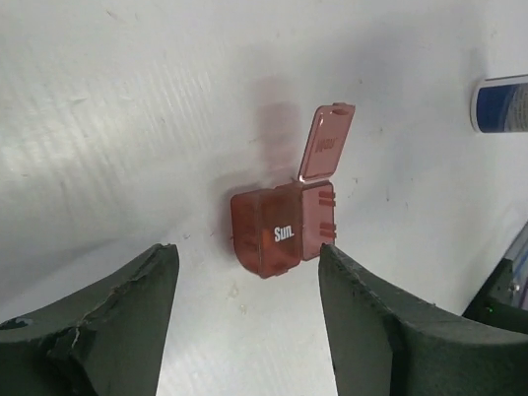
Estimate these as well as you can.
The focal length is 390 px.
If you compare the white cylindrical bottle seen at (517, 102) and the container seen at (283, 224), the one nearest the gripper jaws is the container.
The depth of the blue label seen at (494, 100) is thirty-four centimetres.
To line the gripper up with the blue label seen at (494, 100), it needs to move twenty-two centimetres right.
